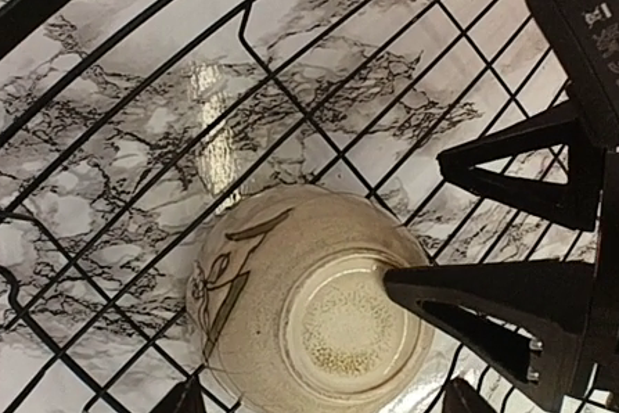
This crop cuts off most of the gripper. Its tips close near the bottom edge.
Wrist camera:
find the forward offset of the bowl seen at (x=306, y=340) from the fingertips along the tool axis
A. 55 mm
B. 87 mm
A
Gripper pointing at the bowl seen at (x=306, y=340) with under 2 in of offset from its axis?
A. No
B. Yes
B
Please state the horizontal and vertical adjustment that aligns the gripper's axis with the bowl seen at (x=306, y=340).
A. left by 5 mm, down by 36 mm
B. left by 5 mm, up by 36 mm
A
